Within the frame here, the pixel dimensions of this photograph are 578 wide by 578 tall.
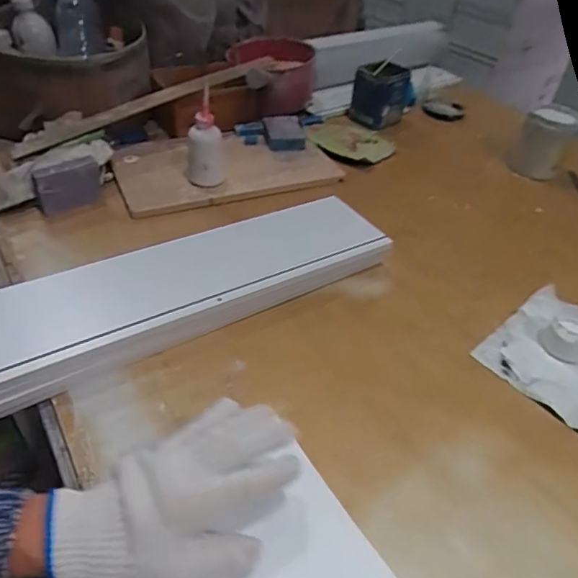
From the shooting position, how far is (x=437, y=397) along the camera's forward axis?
22.38 inches

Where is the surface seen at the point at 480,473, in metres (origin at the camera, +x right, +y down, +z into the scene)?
(0.192, 0.185, 0.490)

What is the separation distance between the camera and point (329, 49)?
1.057 meters

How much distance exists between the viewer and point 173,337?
1.927 feet

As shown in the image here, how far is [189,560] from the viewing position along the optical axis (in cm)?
32.2

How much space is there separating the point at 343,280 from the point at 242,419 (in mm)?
362

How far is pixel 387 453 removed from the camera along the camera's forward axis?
0.508 m

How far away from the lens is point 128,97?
3.114 feet

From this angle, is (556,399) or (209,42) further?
(209,42)

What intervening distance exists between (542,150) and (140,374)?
2.753ft

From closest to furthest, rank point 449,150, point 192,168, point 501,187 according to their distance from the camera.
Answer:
point 192,168 → point 501,187 → point 449,150

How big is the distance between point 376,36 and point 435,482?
107.6 centimetres

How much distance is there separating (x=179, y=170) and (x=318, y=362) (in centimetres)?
47.9

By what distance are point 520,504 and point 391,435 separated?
135mm

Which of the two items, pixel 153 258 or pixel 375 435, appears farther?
pixel 153 258

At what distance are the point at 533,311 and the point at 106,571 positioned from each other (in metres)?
0.613

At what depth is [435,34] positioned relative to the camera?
4.358 ft

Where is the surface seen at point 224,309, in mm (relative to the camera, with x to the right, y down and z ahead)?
(-78, 25, 602)

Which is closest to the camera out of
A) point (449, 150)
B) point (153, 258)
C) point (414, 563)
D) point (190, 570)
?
point (190, 570)

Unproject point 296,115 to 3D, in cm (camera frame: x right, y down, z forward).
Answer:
(1.5, -36.9, 105.5)

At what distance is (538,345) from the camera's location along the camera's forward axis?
641 mm

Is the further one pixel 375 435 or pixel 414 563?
pixel 375 435

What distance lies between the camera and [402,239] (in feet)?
2.530
